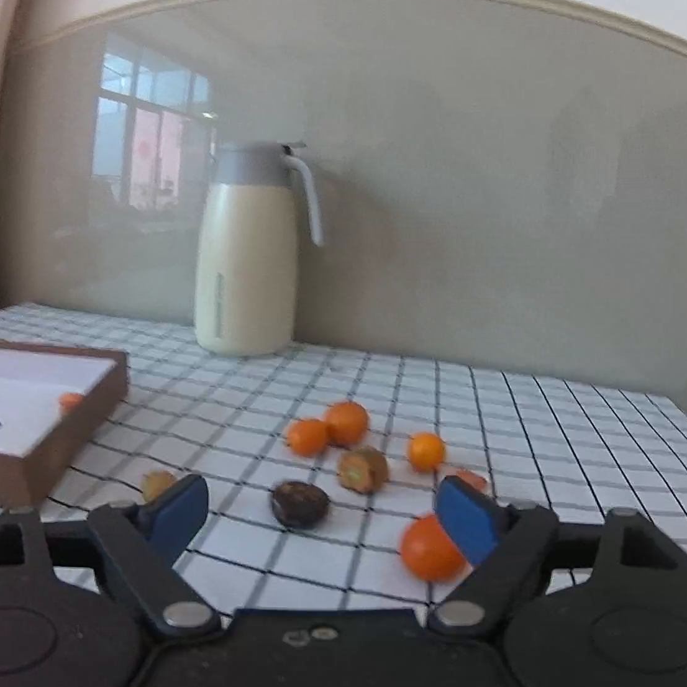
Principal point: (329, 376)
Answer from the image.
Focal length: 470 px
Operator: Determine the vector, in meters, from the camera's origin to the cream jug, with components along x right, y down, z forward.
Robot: (-0.094, -0.137, 0.547)
